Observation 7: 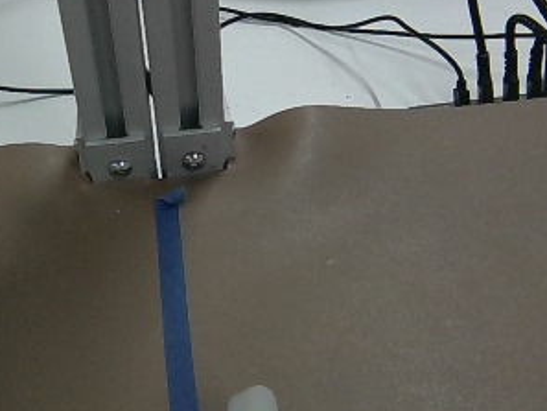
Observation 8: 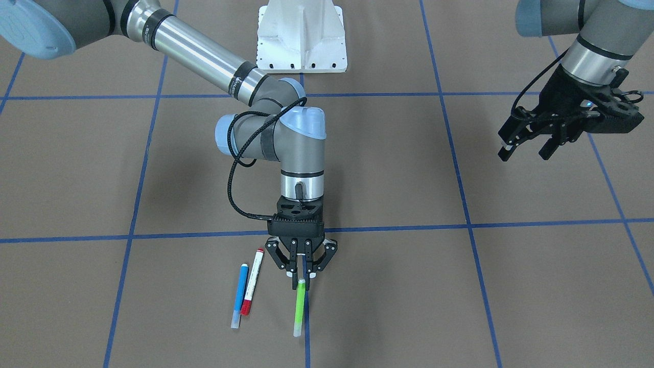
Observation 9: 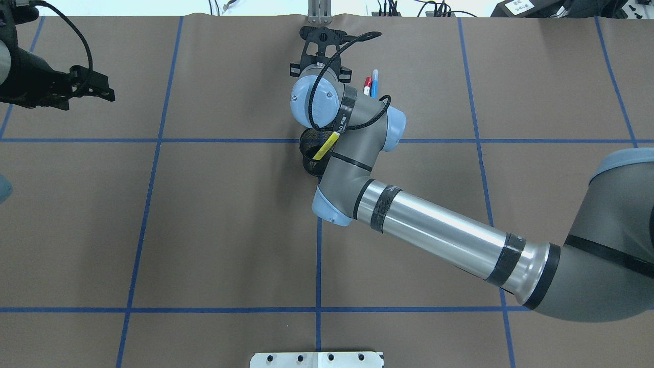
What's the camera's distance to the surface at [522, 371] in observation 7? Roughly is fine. ~0.32 metres.
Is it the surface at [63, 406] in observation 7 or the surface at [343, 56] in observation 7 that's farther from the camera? The surface at [343, 56] in observation 7.
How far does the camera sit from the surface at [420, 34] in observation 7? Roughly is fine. ~0.64 metres.
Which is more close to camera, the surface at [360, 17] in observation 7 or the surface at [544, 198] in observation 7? The surface at [544, 198] in observation 7.
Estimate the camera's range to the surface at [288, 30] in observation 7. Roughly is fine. ~0.66 metres.
